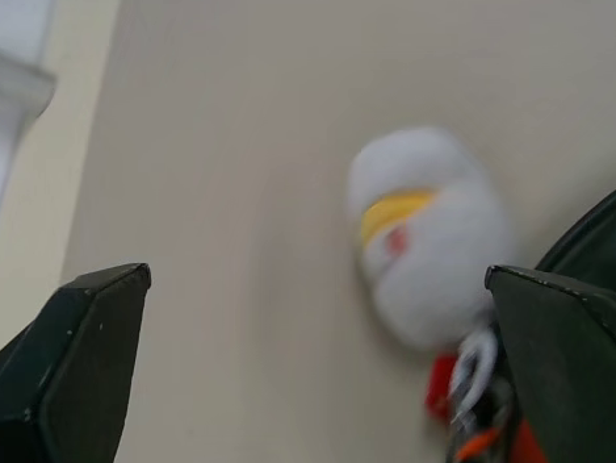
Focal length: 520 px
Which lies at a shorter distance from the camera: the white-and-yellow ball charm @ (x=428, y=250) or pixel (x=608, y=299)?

The closer one is pixel (x=608, y=299).

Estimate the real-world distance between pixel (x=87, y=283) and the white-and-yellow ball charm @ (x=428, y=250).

About 11.6 cm.

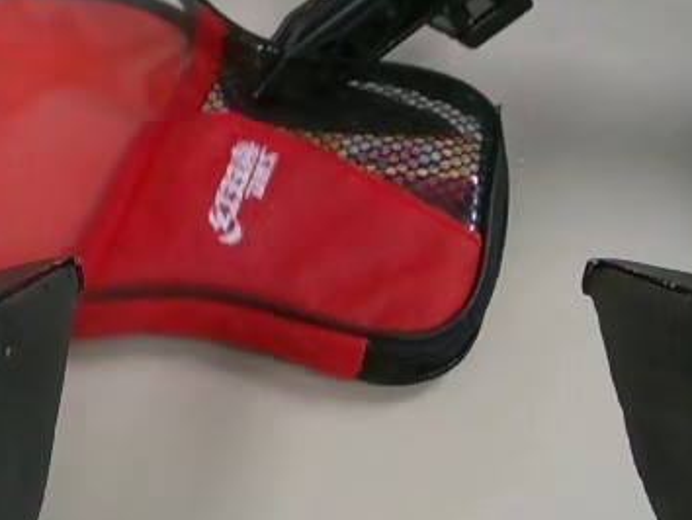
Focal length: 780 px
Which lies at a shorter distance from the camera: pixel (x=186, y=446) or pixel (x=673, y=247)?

The closer one is pixel (x=186, y=446).

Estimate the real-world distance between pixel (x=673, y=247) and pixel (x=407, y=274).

About 10.5 cm.

